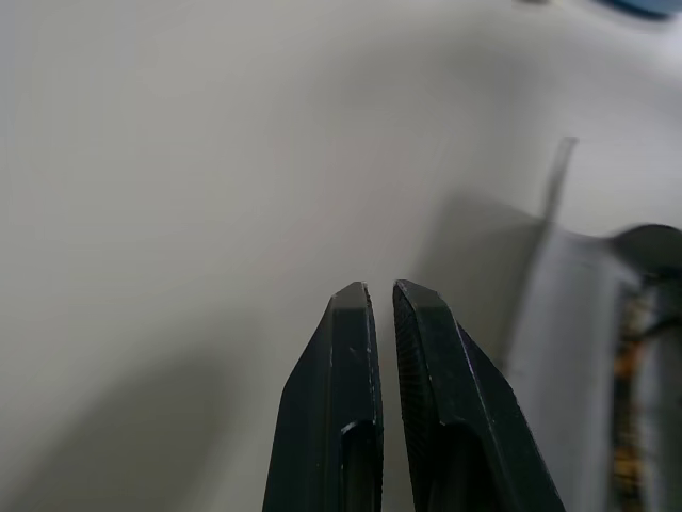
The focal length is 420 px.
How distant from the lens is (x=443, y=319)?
76 millimetres

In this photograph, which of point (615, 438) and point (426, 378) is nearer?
point (426, 378)

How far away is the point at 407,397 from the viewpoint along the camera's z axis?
7.5 cm

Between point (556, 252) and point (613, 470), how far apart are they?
0.296 ft

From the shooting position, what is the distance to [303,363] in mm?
70

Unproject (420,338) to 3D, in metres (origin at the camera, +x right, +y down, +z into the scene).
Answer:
(0.014, 0.013, 0.071)

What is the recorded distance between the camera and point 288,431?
0.060 meters

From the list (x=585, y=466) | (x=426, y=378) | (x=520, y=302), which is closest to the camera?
(x=426, y=378)

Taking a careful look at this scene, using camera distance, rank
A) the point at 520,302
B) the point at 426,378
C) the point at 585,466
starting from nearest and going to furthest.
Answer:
1. the point at 426,378
2. the point at 585,466
3. the point at 520,302

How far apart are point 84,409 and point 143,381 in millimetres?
16

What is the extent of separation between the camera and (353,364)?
0.065 metres

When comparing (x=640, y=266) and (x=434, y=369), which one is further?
(x=640, y=266)

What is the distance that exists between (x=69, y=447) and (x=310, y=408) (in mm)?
83

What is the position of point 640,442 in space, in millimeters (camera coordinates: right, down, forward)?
(109, 66, 150)

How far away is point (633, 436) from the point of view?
5.94 inches

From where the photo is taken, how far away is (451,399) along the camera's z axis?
6.1 centimetres

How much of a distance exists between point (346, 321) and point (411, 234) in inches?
4.17

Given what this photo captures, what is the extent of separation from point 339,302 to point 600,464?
12.4cm

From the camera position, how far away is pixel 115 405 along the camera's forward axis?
0.114 meters

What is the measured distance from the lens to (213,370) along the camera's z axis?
12.2 centimetres

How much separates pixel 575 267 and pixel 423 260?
0.252 feet

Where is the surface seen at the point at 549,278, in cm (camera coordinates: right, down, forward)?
(9.1, 0.8, 18.2)
